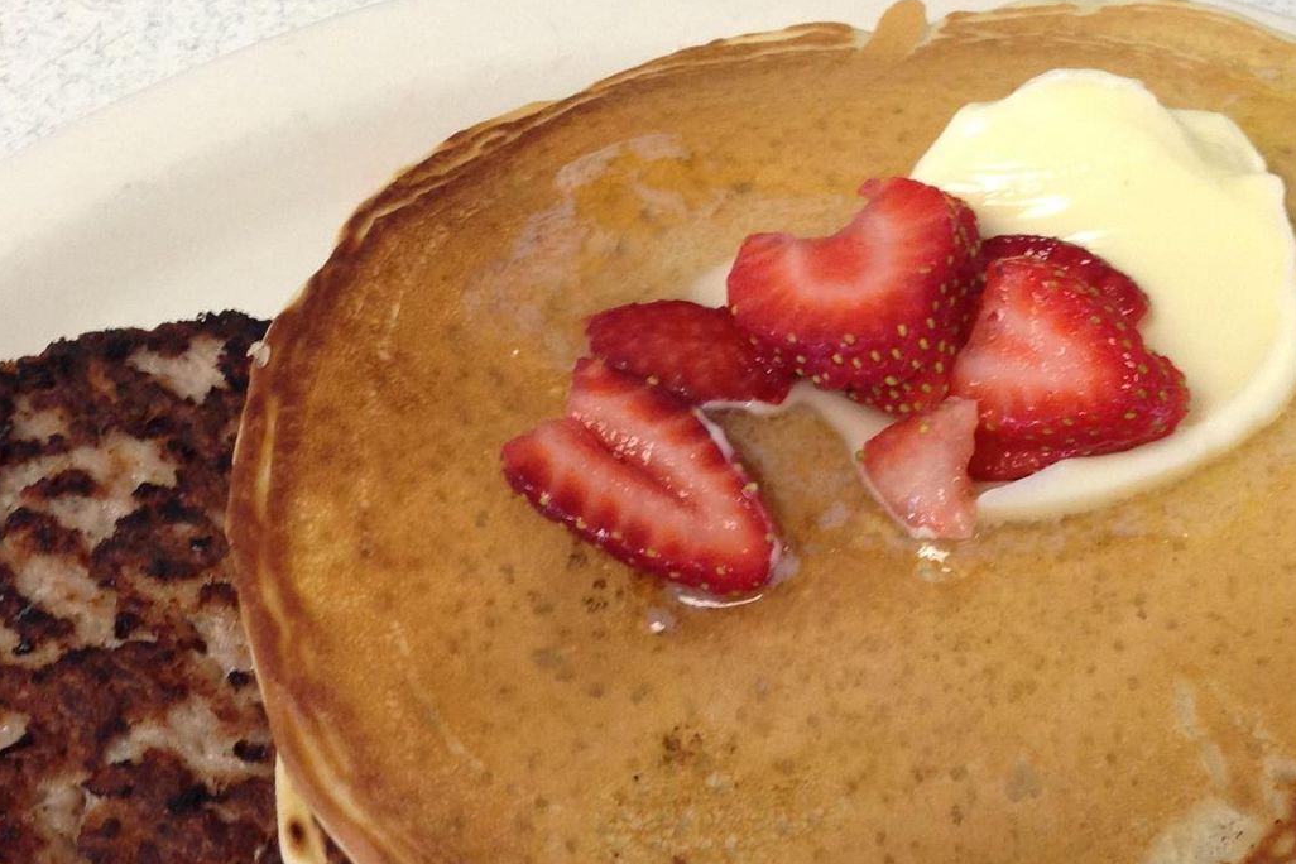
Q1. Quick question, how long is the sliced strawberry at (644,485)? Roughly is fine. Say it as you would aloud.
A1. Three centimetres

Q2. Width across the whipped cream dollop at (1150,235), please. Roughly is fine. Say it as you would aloud.
A2. Five centimetres

Q3. 3.7 centimetres wide hole, the sliced strawberry at (644,485) pass or not
(yes/no)
A3. Yes

Q4. Tell me the distance between the sliced strawberry at (644,485) and the whipped cream dollop at (1150,235). Roughly is fine. Say it as you would aloud.
A4. Eight centimetres

